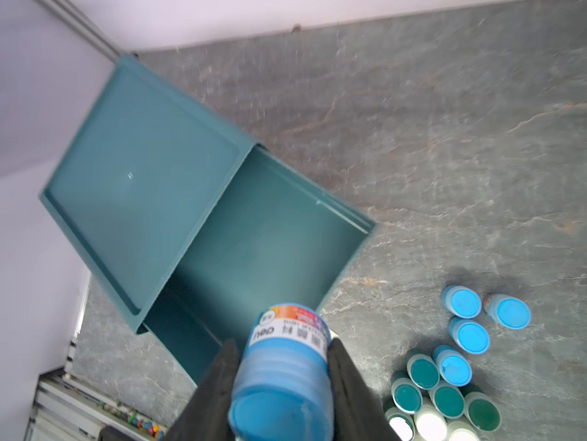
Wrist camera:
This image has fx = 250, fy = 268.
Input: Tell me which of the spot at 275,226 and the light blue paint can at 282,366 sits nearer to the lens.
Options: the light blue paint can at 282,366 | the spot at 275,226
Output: the light blue paint can at 282,366
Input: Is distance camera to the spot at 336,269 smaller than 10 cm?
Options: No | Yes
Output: No
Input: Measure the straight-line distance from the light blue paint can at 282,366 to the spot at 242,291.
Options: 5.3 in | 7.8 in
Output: 7.8 in
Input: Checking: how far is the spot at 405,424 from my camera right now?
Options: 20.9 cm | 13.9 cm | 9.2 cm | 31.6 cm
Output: 31.6 cm
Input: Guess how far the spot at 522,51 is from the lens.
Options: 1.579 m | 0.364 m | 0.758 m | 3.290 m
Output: 0.364 m
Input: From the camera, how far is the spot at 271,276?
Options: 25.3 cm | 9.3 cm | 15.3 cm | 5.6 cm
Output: 25.3 cm
